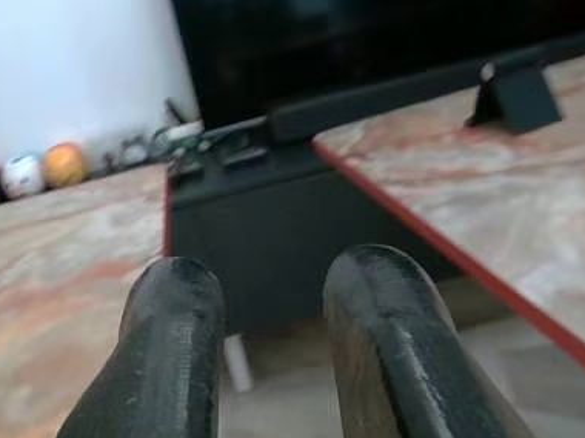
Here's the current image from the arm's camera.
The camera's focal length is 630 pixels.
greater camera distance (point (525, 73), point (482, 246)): point (525, 73)
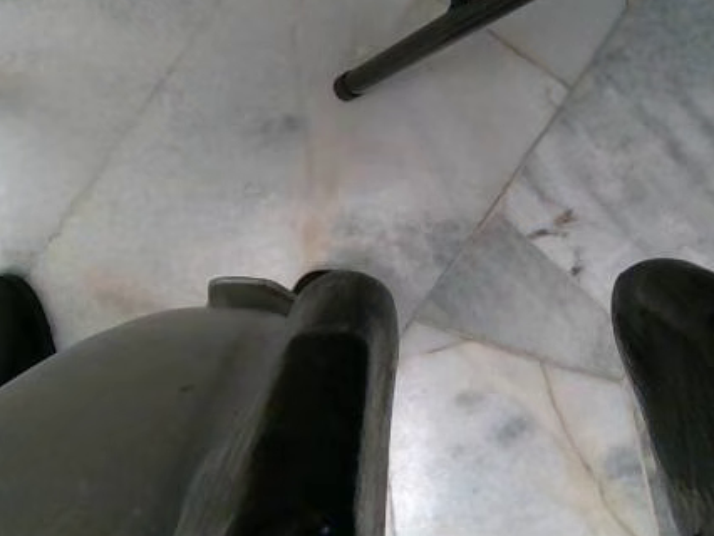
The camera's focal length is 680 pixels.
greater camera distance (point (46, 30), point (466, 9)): point (46, 30)
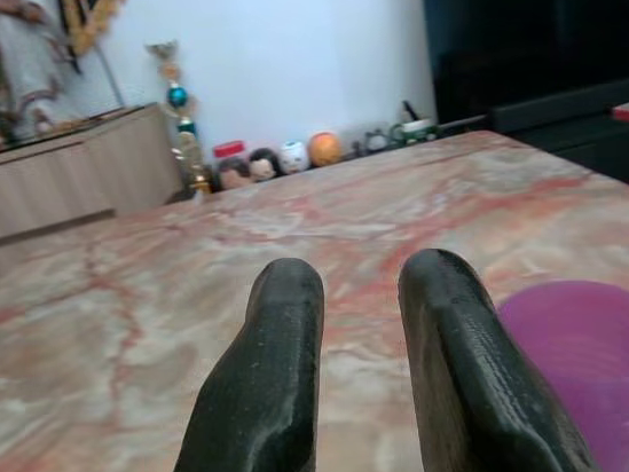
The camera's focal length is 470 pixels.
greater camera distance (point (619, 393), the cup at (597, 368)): the cup at (597, 368)
